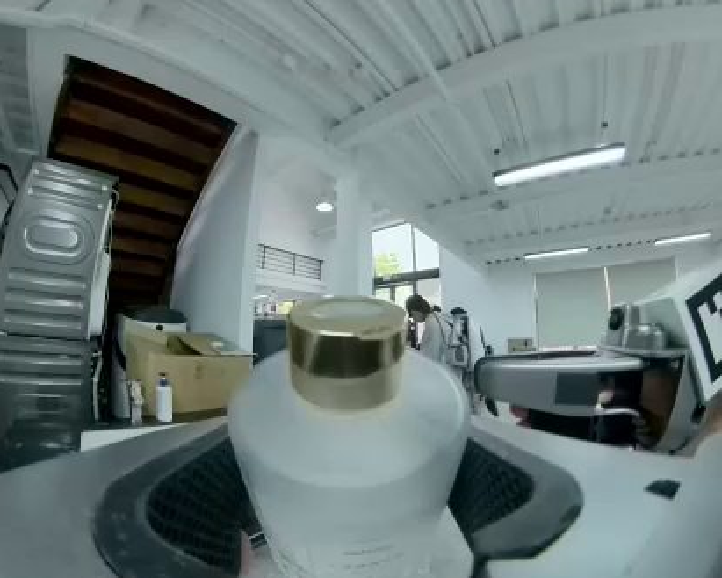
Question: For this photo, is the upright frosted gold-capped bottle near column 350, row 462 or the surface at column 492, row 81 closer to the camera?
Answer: upright frosted gold-capped bottle near column 350, row 462

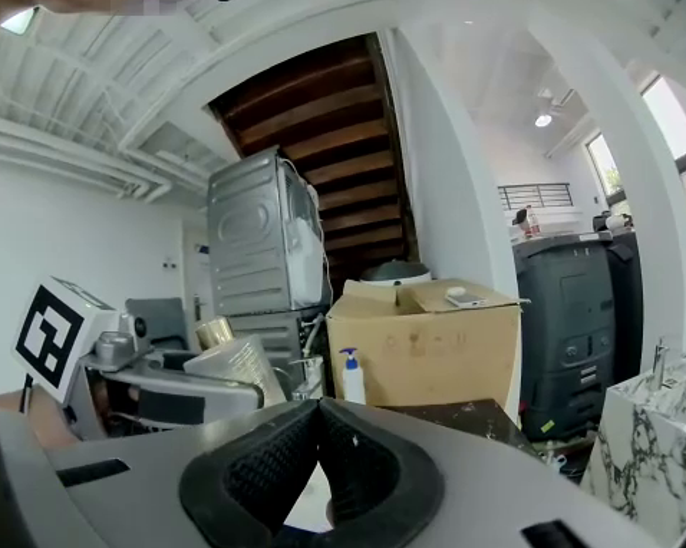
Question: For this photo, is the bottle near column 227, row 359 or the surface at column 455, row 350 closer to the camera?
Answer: bottle near column 227, row 359

